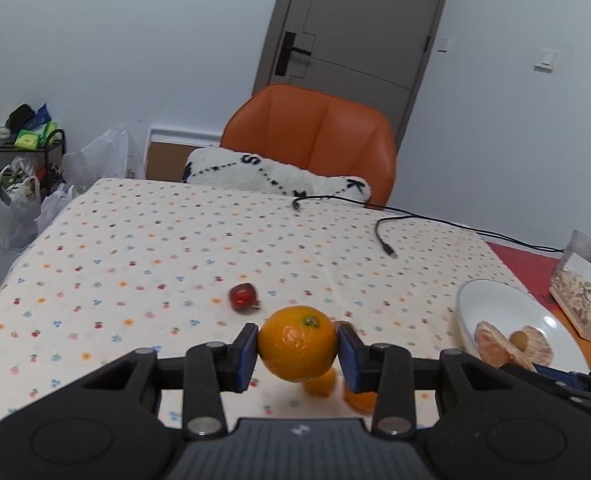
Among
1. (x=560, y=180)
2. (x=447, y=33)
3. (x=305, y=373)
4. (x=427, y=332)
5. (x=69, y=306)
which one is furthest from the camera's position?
(x=447, y=33)

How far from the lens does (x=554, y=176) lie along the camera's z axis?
32.48 inches

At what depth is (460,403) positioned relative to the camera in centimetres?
6.1

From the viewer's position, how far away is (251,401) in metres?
0.203

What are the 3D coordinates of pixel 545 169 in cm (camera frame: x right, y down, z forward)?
(86.8, -26.0, 86.4)

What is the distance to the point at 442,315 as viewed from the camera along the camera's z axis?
0.344 meters

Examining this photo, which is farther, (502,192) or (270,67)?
(270,67)

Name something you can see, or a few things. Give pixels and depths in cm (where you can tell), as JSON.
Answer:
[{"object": "orange chair", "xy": [312, 137], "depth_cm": 90.1}, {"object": "white cushion", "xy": [277, 177], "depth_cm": 80.7}, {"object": "cup", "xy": [582, 242]}, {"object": "snack bag", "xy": [582, 293]}]

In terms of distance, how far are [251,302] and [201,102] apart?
151.8cm

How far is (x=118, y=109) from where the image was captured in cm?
142.0

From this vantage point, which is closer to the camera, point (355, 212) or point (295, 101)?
point (355, 212)

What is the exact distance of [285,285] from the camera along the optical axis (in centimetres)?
32.8

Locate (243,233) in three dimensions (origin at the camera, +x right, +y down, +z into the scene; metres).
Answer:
(-0.064, -0.008, 0.398)

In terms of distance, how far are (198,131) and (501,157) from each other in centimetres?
143.8

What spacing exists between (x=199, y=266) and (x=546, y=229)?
108.4 centimetres

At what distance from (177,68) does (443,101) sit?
1.354 meters

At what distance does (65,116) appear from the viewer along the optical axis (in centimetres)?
134.8

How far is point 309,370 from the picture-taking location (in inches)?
5.25
